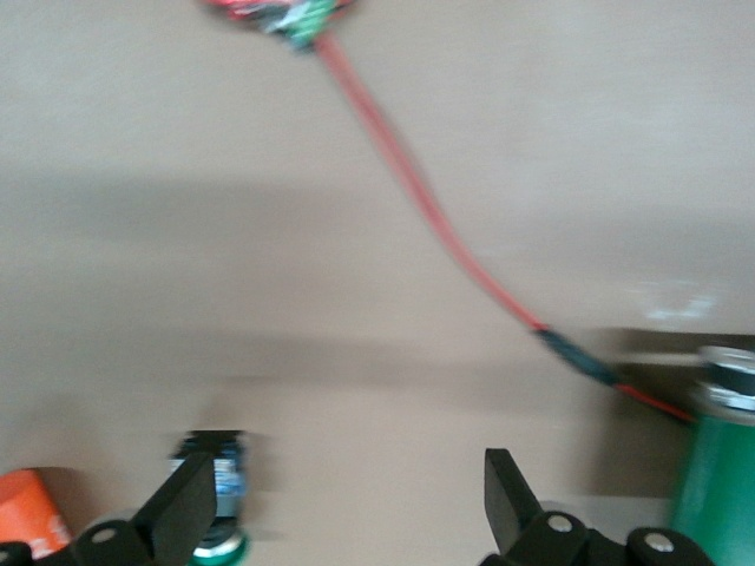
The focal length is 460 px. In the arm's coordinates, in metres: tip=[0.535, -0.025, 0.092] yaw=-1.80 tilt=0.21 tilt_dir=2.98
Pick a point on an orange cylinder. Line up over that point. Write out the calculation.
Orange cylinder: pixel (30, 518)
Going straight down, the gripper lands at: (360, 343)
Error right in the image ≈ -0.189 m
Error up in the image ≈ -0.088 m
Image right, in the arm's axes = (cos(yaw), sin(yaw)) = (cos(-1.80), sin(-1.80)) = (-0.227, -0.974)
Image up, in the arm's axes = (-sin(yaw), cos(yaw)) = (0.974, -0.227)
Move = error right × image right + error up × image up = -0.189 × (-0.227, -0.974) + (-0.088) × (0.974, -0.227) = (-0.043, 0.204) m
Target = tip + move = (0.535, -0.025) + (-0.043, 0.204) = (0.492, 0.179) m
Distance to move = √((-0.043)² + 0.204²) = 0.208 m
Already lined up (within 0.02 m)? 0.208 ≥ 0.02, so no
